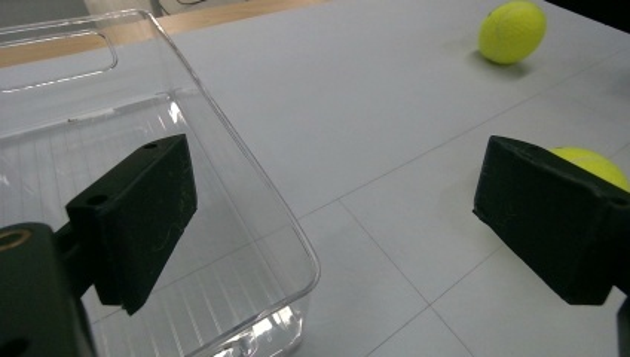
**Question:** Find the distance between the spot at pixel (245, 240) and the camera. [centimetres]
**Answer:** 21.1

**Question:** Quick one: the spot at pixel (127, 203) or the spot at pixel (257, 94), which is farther out from the camera?
**Answer:** spot at pixel (257, 94)

**Question:** Which one is closer up, the spot at pixel (563, 17) or the spot at pixel (137, 320)?
**Answer:** spot at pixel (137, 320)

